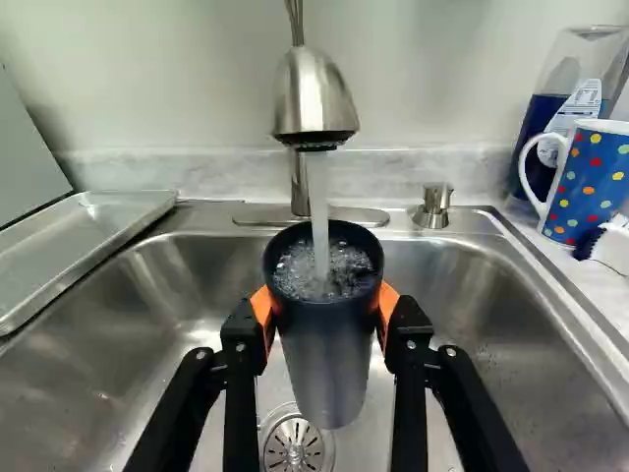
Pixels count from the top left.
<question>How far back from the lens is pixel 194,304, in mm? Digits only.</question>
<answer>412</answer>
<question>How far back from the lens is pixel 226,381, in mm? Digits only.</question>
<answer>107</answer>
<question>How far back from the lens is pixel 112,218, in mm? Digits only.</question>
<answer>406</answer>
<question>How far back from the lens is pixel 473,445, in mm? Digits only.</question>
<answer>87</answer>
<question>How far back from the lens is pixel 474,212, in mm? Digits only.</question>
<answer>384</answer>
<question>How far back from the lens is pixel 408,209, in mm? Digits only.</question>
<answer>398</answer>
